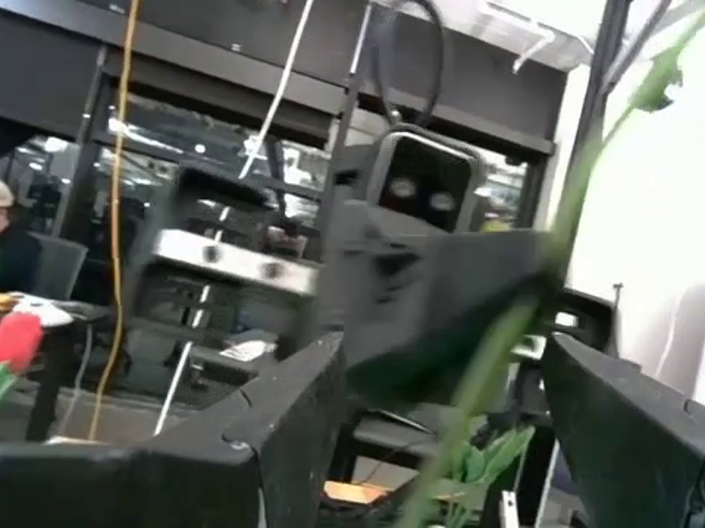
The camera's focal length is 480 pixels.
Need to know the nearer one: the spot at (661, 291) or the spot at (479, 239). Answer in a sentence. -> The spot at (479, 239) is closer to the camera.
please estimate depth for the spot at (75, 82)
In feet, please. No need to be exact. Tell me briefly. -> Estimated at 10 ft.
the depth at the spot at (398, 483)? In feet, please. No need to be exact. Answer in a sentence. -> It's roughly 3 ft from the lens.
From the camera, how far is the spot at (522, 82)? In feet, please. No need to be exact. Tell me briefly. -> Somewhere near 11 ft.
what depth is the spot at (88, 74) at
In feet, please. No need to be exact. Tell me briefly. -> Depth: 10 ft.
